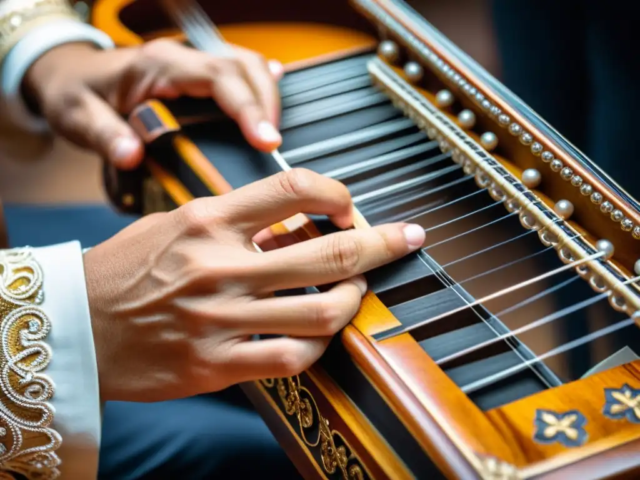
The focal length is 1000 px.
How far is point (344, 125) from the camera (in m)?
0.666
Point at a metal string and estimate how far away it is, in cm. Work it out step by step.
Position in the image: (501, 292)
Opposite edges: (382, 338), (603, 251)
Span in the image = √((603 - 382)² + (338 - 251)²) = 238 px
Actual span ≈ 12.5 cm
Distance = focal length · actual span / span in the image = 1000 · 12.5 / 238 = 52.5 cm
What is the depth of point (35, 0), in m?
0.778
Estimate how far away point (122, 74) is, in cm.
71.0
